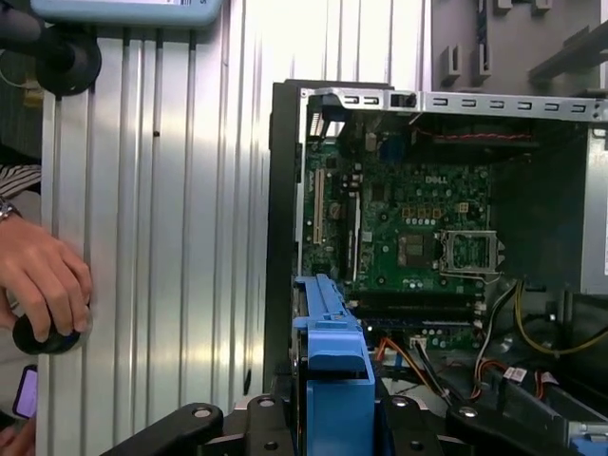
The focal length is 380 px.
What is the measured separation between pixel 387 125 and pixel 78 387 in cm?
47.0

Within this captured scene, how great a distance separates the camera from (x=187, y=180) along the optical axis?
18.09 inches

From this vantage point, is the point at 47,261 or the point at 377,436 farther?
the point at 47,261

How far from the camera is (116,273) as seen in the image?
45.8cm

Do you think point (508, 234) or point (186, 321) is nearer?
point (508, 234)

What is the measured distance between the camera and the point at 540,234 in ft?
1.186

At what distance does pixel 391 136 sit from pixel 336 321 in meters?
0.310

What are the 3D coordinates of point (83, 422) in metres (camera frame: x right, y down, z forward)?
(-0.270, 0.232, 0.457)

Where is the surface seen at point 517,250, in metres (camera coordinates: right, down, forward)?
(0.228, 0.018, 0.397)

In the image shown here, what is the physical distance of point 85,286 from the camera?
0.442 metres

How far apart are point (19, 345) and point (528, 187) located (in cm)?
56.4

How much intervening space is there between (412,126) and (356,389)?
0.840 feet

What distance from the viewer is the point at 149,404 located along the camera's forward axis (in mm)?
460

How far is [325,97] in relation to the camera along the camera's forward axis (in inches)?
11.55

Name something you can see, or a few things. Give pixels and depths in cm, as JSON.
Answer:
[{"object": "disk", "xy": [332, 361], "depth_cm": 12.4}]

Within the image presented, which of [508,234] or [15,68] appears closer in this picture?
[508,234]

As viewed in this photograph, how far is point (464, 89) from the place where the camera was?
1.487 feet

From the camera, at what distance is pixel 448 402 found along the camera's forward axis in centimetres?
40.7
